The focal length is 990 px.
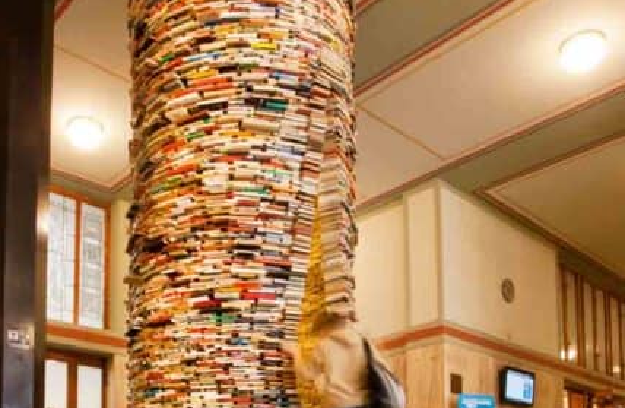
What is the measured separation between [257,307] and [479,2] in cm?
467

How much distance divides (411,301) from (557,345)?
11.7 feet

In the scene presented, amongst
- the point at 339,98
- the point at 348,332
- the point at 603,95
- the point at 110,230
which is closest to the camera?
the point at 348,332

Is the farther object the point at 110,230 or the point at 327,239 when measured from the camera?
the point at 110,230

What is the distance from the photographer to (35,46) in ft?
26.1

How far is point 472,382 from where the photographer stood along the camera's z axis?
13382 mm

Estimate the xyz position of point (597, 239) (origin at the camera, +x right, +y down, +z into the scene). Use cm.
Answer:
(459, 57, 1638)

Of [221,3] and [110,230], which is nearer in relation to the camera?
[221,3]

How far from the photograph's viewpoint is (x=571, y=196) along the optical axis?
47.7ft

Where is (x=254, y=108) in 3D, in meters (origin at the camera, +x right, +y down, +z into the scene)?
(-0.39, -0.64, 6.68)

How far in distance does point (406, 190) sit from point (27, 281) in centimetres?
750

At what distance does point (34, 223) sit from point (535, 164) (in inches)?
311

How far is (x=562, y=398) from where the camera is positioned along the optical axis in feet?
51.9

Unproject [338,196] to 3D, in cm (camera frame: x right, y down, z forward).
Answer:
(18, -5, 701)

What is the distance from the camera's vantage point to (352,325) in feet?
20.3

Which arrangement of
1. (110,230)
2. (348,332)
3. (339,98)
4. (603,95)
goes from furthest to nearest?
(110,230), (603,95), (339,98), (348,332)

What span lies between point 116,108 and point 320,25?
16.1 feet

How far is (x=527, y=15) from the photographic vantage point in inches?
397

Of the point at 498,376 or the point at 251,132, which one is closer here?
the point at 251,132

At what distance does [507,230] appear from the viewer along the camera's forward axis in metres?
15.0

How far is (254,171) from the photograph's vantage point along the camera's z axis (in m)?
6.55

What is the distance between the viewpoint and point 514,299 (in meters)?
14.9

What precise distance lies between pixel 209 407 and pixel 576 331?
38.9ft
